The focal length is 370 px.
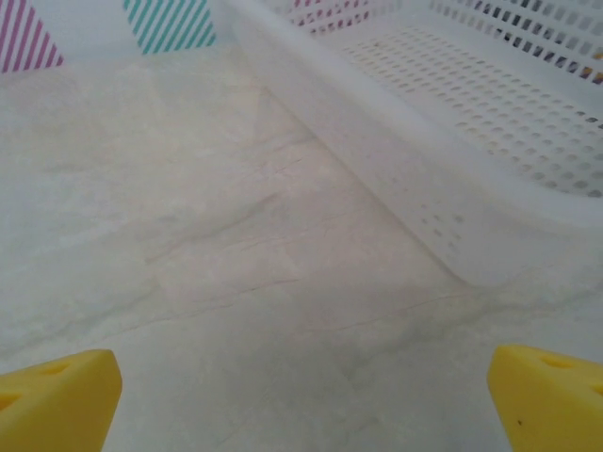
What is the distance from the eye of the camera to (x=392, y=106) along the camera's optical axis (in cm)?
13.4

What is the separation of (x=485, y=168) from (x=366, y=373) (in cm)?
11.1

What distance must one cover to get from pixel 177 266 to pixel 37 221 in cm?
12.0

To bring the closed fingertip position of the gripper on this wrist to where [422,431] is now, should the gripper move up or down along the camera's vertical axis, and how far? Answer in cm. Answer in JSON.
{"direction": "down", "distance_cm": 5.3}

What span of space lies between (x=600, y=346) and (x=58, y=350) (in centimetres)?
27.2

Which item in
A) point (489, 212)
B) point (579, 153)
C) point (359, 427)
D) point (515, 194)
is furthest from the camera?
point (579, 153)

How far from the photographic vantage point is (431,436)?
157 mm

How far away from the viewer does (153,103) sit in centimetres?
34.4

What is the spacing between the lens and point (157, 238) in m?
0.240

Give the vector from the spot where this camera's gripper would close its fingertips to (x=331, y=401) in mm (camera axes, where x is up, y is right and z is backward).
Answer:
(-45, 14, -76)

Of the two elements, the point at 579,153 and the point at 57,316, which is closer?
the point at 57,316

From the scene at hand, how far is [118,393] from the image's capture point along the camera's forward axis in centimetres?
9.4

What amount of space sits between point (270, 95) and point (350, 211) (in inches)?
6.12

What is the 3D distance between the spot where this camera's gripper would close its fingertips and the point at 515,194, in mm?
75

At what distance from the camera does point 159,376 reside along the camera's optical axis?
183mm

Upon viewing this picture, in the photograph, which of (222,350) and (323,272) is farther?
(323,272)

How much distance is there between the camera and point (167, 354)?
190 mm

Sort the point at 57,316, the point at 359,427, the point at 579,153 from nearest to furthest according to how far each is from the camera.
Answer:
1. the point at 359,427
2. the point at 57,316
3. the point at 579,153

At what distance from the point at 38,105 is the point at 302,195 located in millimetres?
296

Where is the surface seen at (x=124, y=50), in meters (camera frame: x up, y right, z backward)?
(0.201, -0.195, -0.415)

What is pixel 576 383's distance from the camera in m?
0.068

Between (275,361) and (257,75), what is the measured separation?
0.831 ft

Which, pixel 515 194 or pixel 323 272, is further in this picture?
pixel 323 272

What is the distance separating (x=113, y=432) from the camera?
0.552 ft

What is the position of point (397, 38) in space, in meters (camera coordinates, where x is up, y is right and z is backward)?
(0.193, 0.102, -0.376)

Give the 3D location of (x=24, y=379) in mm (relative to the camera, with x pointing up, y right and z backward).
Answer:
(-31, -55, -74)

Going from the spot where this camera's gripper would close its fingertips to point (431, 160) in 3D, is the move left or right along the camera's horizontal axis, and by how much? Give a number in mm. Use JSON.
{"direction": "right", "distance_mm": 45}
